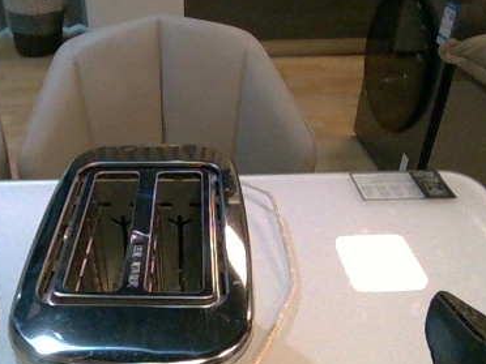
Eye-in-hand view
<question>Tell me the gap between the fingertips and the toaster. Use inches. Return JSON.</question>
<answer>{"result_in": 8.6}</answer>
